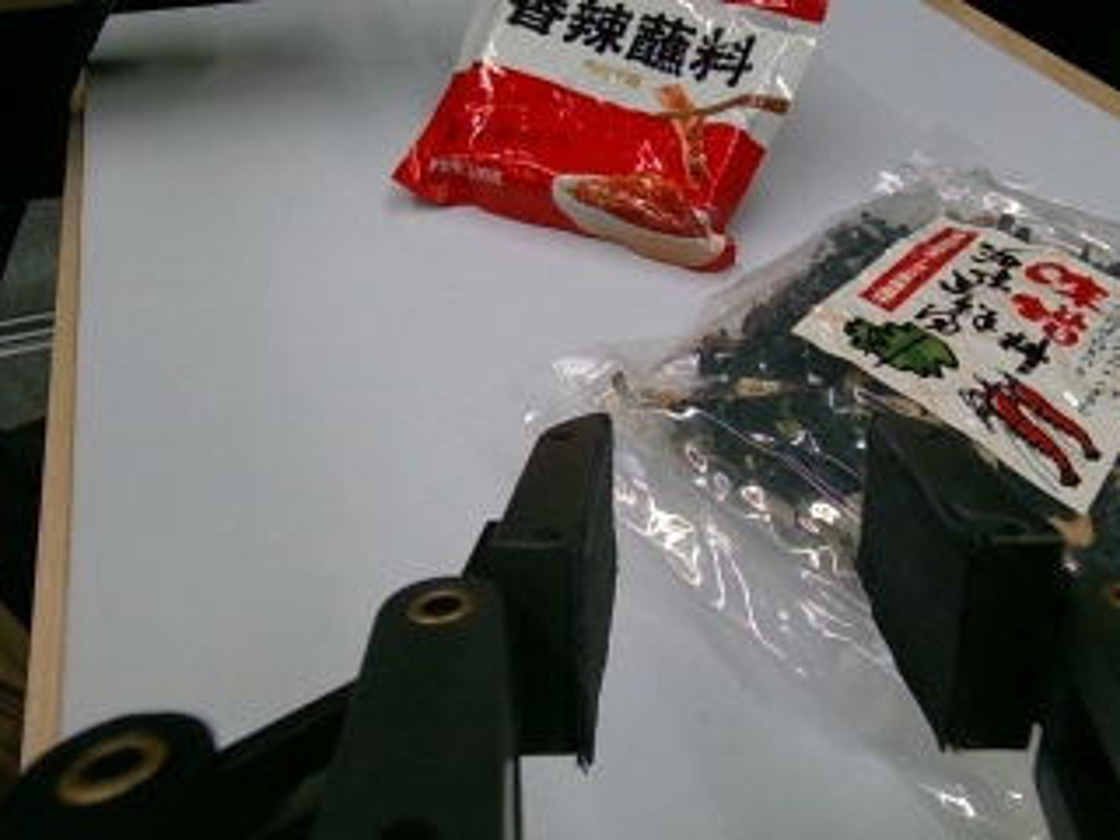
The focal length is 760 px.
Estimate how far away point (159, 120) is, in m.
0.360
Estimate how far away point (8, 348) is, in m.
1.131
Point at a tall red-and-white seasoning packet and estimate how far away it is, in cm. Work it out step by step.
Pixel: (600, 131)
Endpoints: (459, 58), (771, 138)
Apparent size = √((771 - 459)² + (138 - 58)²) = 322 px
Physical size ≈ 14.5 cm
Depth = focal length · physical size / apparent size = 760 · 14.5 / 322 = 34.2 cm
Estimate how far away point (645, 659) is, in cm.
19.8
